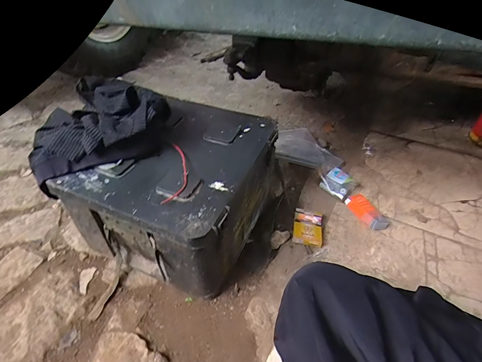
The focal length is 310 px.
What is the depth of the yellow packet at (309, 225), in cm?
75.5
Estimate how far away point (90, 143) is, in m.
0.595
